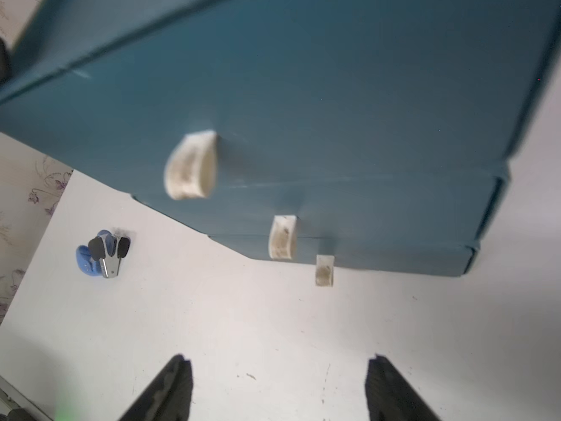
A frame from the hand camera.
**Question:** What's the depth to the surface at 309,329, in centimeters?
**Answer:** around 24.6 cm

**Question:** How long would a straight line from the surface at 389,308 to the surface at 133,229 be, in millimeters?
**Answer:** around 343 mm

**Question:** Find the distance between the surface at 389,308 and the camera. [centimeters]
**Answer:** around 22.6 cm

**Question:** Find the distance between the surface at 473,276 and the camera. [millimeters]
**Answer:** around 212 mm

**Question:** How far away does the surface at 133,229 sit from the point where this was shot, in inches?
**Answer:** around 15.7 in

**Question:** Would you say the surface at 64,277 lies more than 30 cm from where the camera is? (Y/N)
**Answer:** Y

